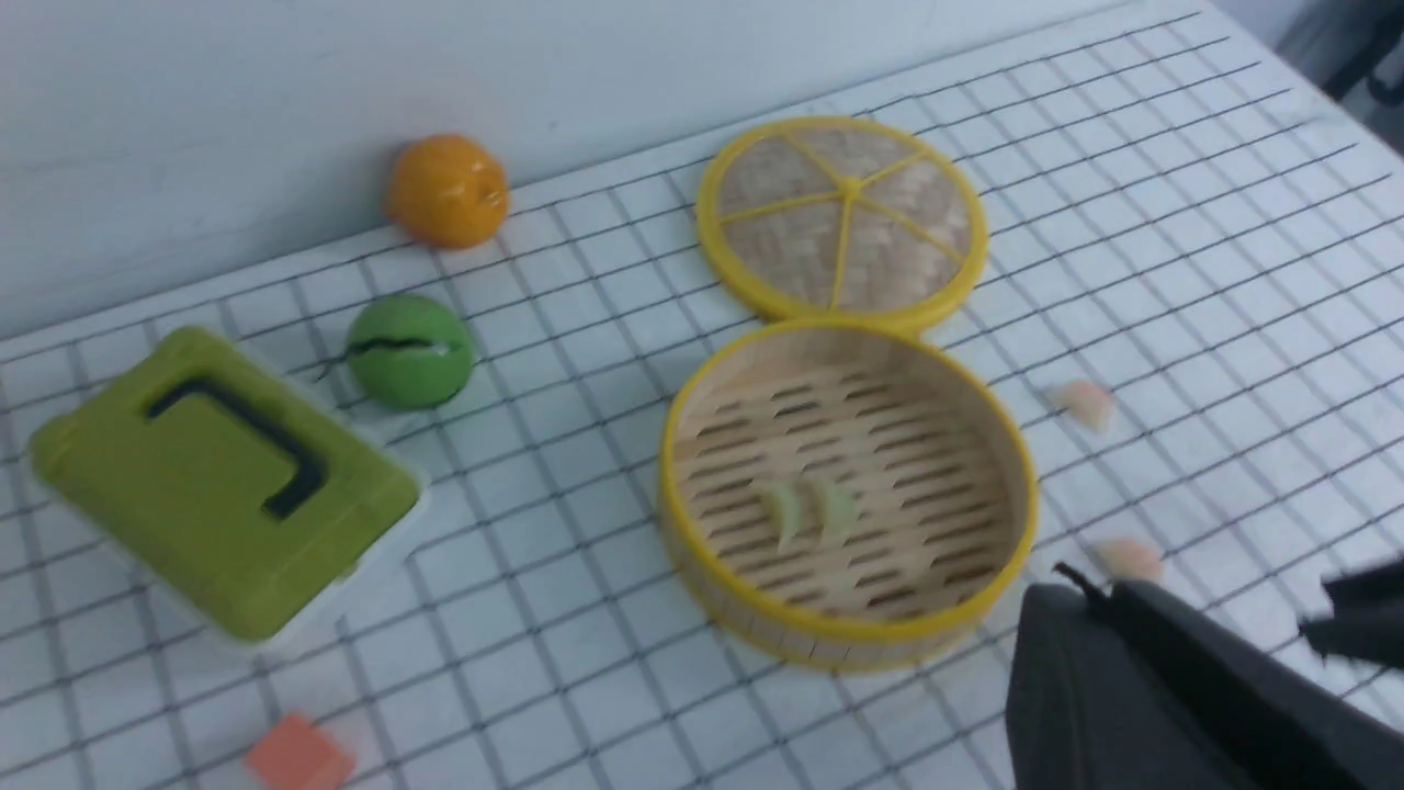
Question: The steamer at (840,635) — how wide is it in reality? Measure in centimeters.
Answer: 21.6 cm

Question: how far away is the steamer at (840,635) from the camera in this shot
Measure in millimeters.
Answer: 524 mm

